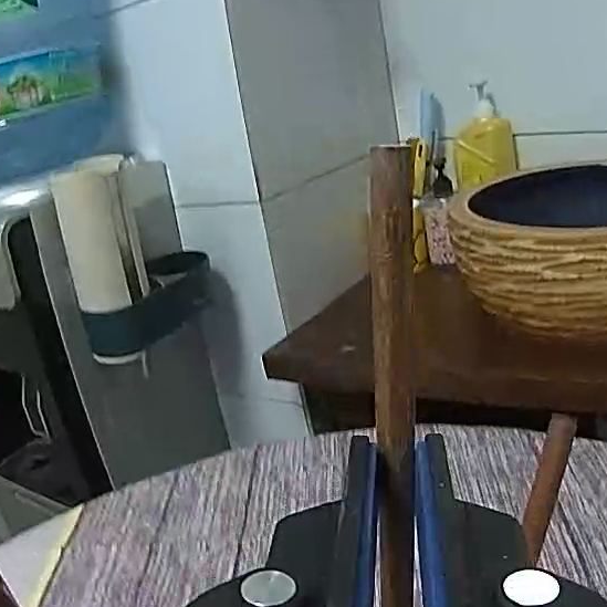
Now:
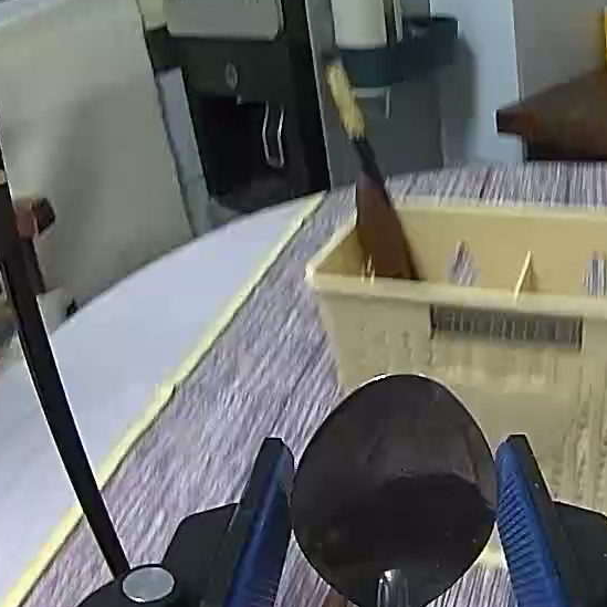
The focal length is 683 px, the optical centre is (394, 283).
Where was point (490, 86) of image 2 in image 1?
[253, 325]
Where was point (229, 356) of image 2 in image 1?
out of view
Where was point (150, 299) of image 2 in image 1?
out of view
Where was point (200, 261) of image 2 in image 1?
out of view
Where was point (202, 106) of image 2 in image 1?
out of view
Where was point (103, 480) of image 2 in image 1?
out of view
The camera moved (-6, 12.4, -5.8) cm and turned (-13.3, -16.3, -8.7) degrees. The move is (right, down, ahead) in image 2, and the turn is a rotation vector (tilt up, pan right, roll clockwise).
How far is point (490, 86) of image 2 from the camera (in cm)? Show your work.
In image 1: (253, 325)
Lens distortion: too large to triangulate
Estimated depth ≈ 99.8 cm
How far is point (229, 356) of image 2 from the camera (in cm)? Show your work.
In image 1: out of view, so can't triangulate
Estimated depth ≈ 48.0 cm
